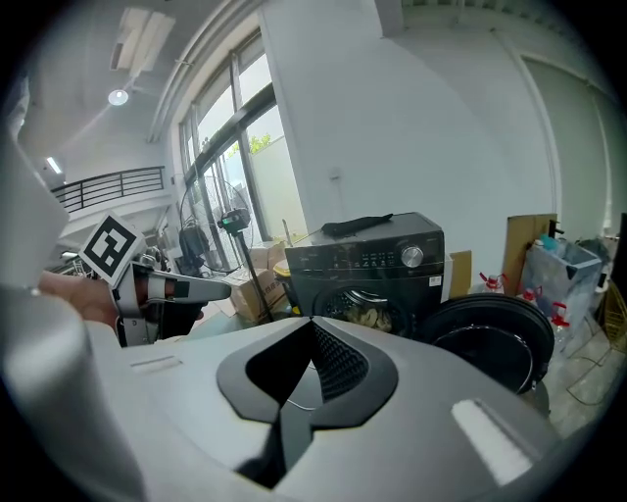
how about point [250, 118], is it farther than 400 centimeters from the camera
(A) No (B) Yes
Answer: A
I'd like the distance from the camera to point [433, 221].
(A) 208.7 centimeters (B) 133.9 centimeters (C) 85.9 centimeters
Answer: C
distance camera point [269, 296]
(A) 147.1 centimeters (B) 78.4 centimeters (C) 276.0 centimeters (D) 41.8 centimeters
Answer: A
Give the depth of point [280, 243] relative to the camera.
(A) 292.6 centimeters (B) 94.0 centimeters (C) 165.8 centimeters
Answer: C
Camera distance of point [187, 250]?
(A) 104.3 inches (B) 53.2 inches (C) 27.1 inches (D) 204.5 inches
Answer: A
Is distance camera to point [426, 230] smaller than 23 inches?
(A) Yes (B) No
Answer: A
